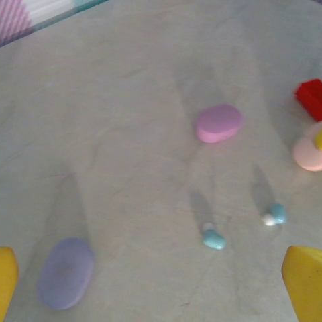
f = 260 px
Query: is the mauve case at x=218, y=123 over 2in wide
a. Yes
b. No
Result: a.
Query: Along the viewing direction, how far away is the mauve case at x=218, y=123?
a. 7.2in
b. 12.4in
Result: b.
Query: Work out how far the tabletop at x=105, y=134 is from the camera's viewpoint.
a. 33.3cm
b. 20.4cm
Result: a.
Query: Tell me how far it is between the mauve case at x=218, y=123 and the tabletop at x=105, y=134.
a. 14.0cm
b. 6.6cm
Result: a.
